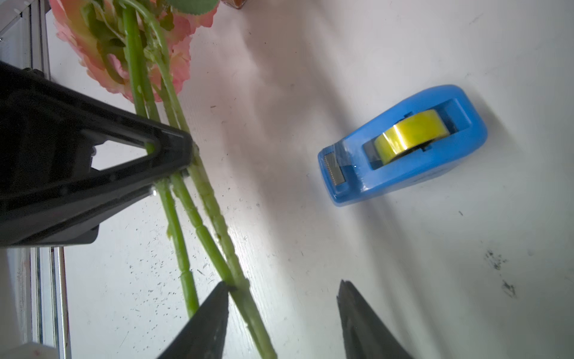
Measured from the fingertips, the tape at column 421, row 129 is thirteen centimetres away.
